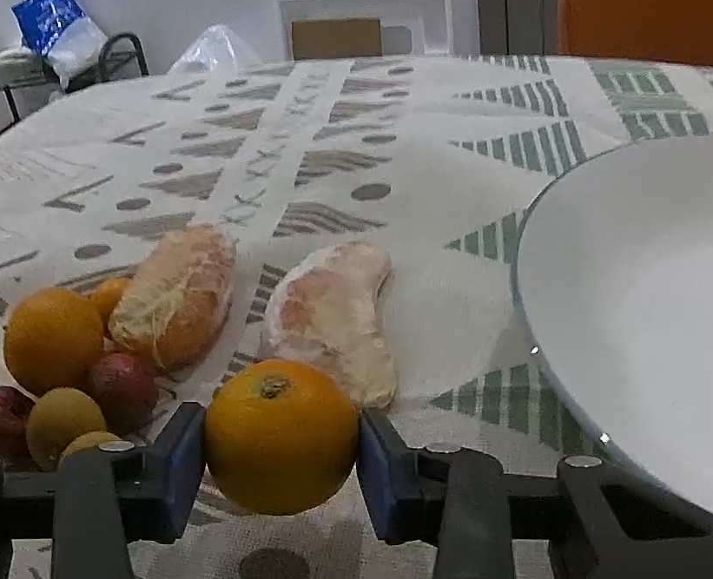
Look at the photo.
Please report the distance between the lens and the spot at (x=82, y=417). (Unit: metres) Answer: 0.184 m.
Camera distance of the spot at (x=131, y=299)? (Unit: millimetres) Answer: 225 mm.
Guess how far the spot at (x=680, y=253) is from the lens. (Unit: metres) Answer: 0.232 m.
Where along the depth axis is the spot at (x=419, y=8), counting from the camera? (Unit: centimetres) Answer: 153.4 cm.
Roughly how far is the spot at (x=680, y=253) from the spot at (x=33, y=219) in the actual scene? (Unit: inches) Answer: 12.6 in.
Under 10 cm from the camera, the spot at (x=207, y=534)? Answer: No.
